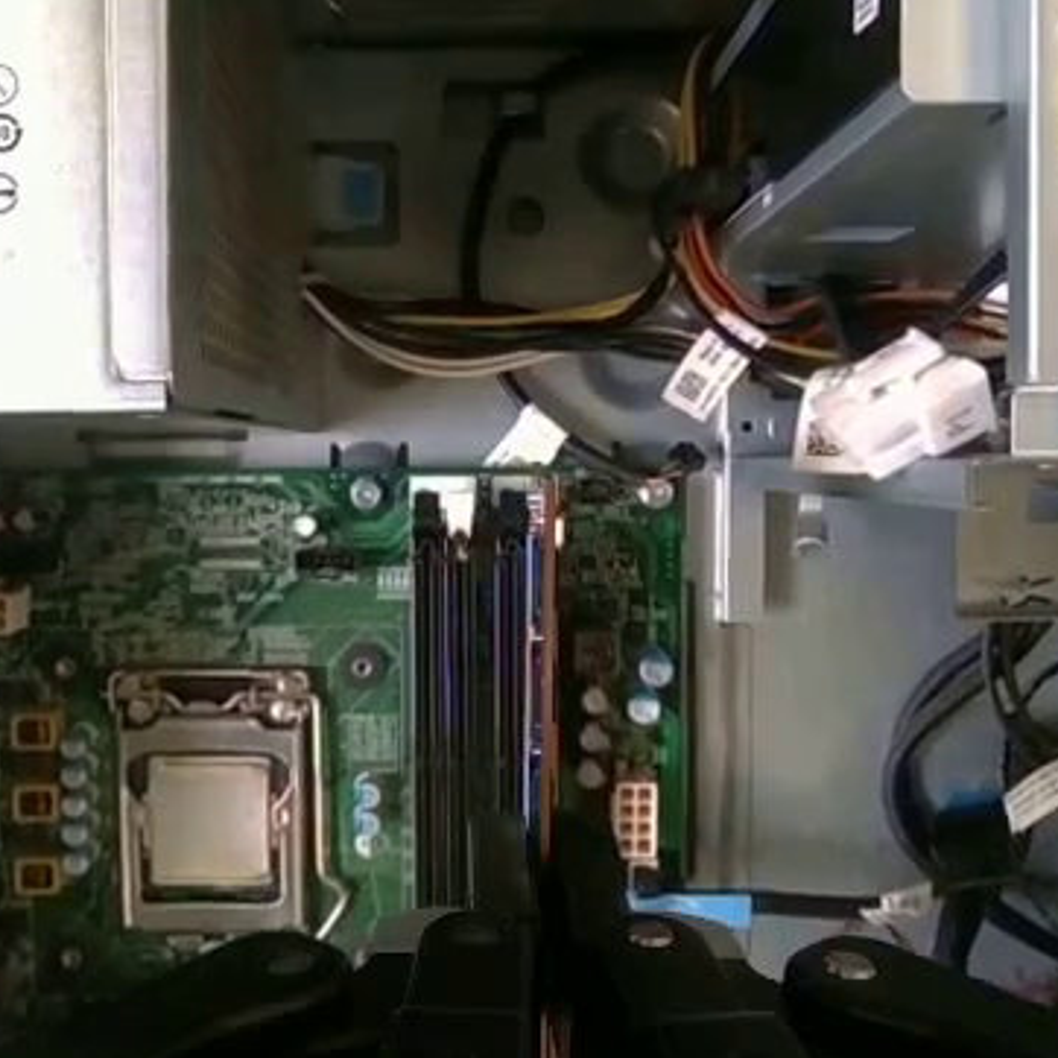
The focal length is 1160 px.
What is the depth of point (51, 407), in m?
0.147
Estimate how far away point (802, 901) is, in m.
0.284
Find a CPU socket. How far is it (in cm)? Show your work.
Position in the image: (208, 737)
Edges: (121, 802), (308, 802)
Size in pixels = 308 - 121 = 187 px
Real size ≈ 4.7 cm
Distance = focal length · real size / size in pixels = 1160 · 4.7 / 187 = 29.2 cm
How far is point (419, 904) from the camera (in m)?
0.287
